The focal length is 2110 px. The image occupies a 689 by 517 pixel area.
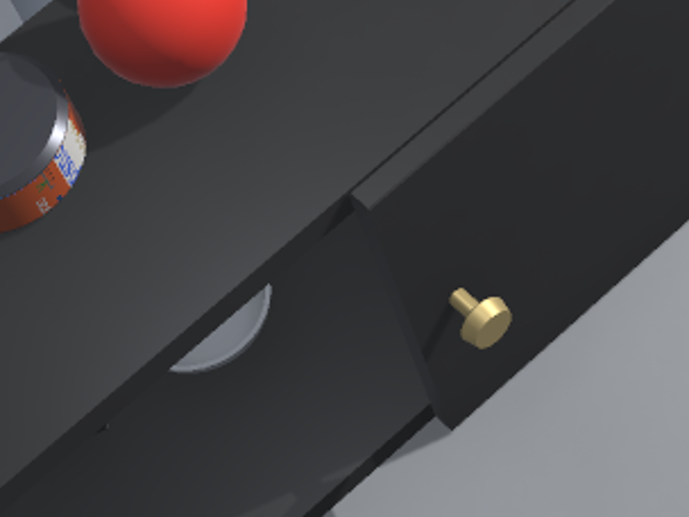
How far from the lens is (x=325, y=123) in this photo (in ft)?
3.236

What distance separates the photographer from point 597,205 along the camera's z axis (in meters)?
1.106

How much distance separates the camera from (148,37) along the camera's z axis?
961mm

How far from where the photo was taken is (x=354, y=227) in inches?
48.05

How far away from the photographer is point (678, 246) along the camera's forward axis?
46.85 inches

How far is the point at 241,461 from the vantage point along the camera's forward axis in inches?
45.67

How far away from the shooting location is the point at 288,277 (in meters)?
1.213

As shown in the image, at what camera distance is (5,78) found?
994 mm

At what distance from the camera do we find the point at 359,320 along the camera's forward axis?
46.81 inches
